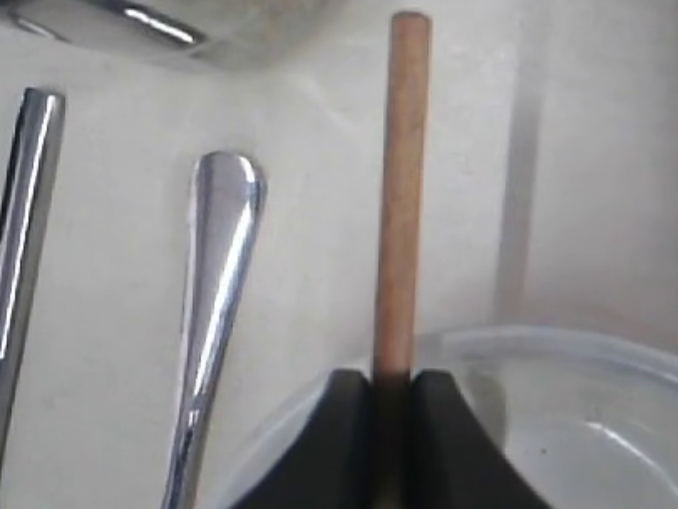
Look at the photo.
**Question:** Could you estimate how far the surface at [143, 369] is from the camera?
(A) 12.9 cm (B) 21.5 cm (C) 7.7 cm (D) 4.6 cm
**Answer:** (B)

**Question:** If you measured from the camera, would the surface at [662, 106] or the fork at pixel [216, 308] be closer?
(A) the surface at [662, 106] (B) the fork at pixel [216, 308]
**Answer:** (A)

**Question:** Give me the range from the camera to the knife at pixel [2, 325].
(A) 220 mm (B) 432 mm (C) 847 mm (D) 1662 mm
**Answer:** (A)

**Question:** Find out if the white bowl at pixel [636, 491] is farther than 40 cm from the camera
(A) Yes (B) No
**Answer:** (B)

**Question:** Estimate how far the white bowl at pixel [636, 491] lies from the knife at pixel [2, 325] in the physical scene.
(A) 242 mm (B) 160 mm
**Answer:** (B)

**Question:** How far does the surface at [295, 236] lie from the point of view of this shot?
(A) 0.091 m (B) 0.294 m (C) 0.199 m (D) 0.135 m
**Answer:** (C)

